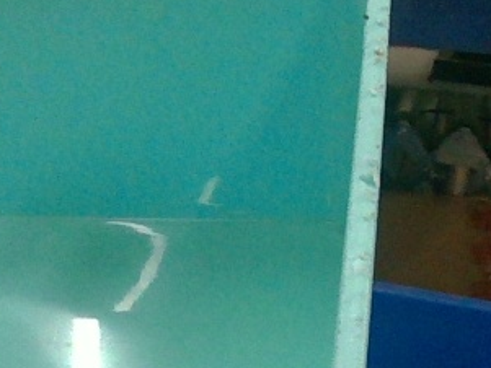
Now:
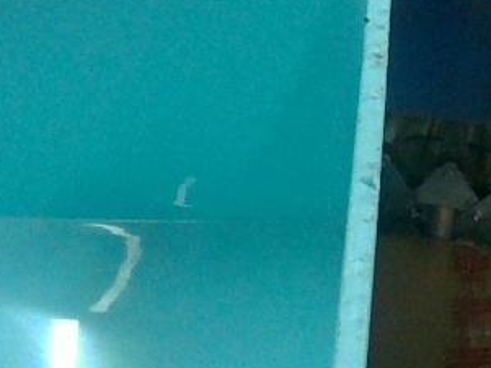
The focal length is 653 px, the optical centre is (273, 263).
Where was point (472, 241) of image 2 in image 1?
[485, 197]
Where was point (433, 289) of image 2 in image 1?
[454, 236]
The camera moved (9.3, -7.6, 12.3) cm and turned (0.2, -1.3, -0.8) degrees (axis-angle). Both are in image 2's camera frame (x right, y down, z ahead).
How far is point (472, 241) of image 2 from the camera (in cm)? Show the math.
Same point in image 1: (485, 197)
Lens distortion: small
Corrected for the turn = (485, 197) rotated by (-0.2, 1.3, 0.8) degrees = (502, 202)
Disparity in y = 202 - 241 = -39 px
Pixels from centre = 202 - 263 = -61 px
Depth = (focal length * move down - pixels from centre * move ahead) / disparity = (653 * (-7.6) - (-61) * 12.3) / (-39) = (-4962.8 - (-750.3)) / (-39) = -4212.5 / (-39) = 108.0 cm
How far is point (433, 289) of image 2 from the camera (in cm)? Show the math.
Same point in image 1: (454, 236)
Lens distortion: small
Corrected for the turn = (454, 236) rotated by (-0.2, 1.3, 0.8) degrees = (470, 241)
Disparity in y = 241 - 289 = -48 px
Pixels from centre = 241 - 263 = -22 px
Depth = (focal length * move down - pixels from centre * move ahead) / disparity = (653 * (-7.6) - (-22) * 12.3) / (-48) = (-4962.8 - (-270.6)) / (-48) = -4692.2 / (-48) = 97.8 cm
